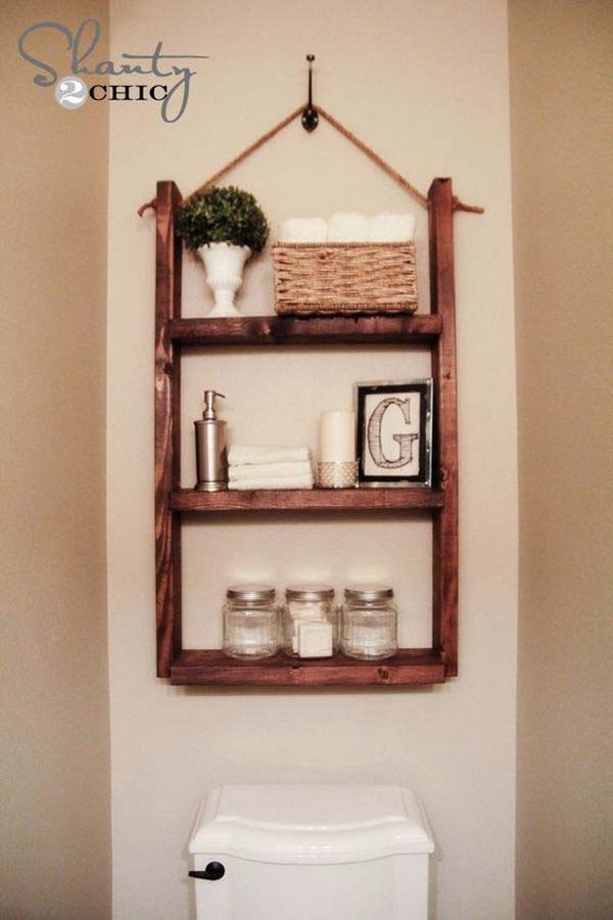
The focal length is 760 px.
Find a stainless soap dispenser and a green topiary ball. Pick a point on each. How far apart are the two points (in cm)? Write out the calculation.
Stainless soap dispenser: pixel (210, 448), depth ~ 141.6 cm
Green topiary ball: pixel (223, 219), depth ~ 140.0 cm
Difference in the image plane ~ 42.3 cm
Depth difference = 141.6 - 140.0 = 1.6 cm
Total distance = sqrt(difference in the image plane**2 + depth difference**2) = sqrt(42.3**2 + 1.6**2) = 42.3 cm
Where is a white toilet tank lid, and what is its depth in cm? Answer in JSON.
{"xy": [310, 824], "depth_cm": 130.3}
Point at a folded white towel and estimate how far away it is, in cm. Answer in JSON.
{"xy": [272, 483], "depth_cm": 139.4}
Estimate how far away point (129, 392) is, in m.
1.536
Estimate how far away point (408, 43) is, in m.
1.545
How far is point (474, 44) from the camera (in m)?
1.544
